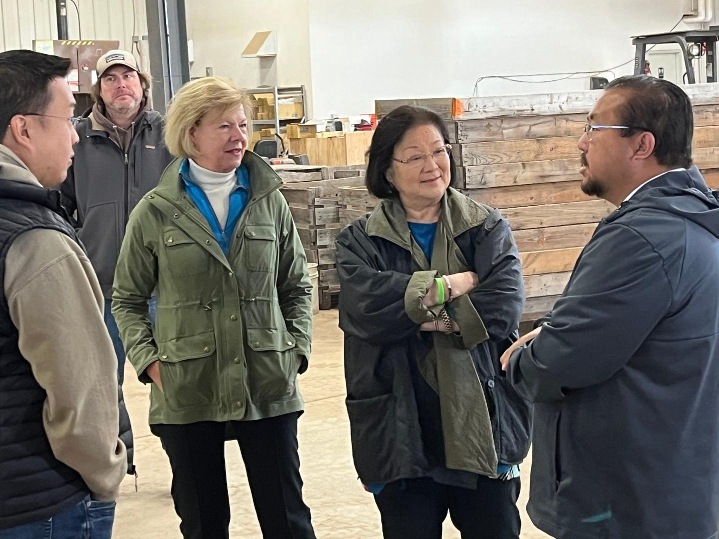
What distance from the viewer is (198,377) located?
10.2 ft

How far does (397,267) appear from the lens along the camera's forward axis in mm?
2880

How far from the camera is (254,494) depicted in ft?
10.6

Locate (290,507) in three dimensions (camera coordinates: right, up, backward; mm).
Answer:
(-217, -746, -3229)

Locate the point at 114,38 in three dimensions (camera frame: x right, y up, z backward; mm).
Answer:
(-3481, 3276, -14651)

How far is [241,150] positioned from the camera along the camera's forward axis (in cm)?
321

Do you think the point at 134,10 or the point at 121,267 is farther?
the point at 134,10

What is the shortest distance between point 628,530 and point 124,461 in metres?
1.10

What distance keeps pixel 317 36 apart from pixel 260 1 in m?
1.72

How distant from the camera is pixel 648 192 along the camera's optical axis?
7.28 feet

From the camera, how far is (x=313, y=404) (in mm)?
6404

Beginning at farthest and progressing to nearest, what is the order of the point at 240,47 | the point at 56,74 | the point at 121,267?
1. the point at 240,47
2. the point at 121,267
3. the point at 56,74

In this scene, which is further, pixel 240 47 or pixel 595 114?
pixel 240 47

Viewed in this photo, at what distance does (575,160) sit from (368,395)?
5527mm

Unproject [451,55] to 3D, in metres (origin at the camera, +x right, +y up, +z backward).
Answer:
(1.51, 3.51, -16.87)

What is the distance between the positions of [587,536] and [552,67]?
16.2m

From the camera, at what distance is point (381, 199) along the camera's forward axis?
3.08 metres

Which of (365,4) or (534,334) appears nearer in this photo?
(534,334)

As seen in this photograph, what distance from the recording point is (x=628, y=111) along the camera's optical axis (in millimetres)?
2262

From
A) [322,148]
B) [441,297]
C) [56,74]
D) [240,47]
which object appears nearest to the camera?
[56,74]

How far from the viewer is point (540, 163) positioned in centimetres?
780

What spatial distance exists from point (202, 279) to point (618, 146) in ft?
4.52

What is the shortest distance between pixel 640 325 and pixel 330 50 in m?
14.3
